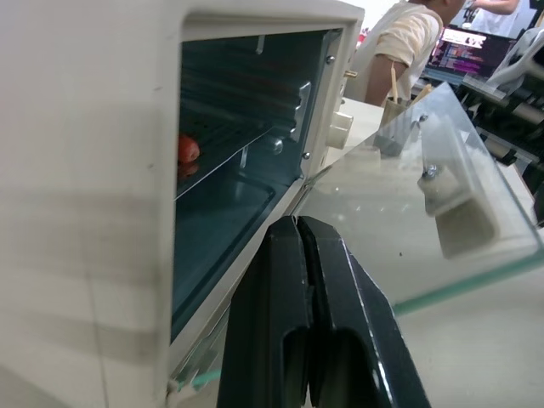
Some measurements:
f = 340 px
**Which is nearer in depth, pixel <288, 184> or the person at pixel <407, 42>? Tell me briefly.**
Of pixel <288, 184> and the person at pixel <407, 42>, the camera is closer to pixel <288, 184>.

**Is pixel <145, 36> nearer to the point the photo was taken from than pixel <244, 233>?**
yes

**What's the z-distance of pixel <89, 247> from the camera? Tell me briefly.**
Pixel <89, 247> is at a depth of 9.5 centimeters.

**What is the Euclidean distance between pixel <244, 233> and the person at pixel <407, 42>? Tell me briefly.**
The estimated distance from the person at pixel <407, 42> to pixel <244, 233> is 96.8 centimeters.

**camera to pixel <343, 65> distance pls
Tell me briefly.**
Relative to the camera, pixel <343, 65> sits at a depth of 30.5 centimeters.

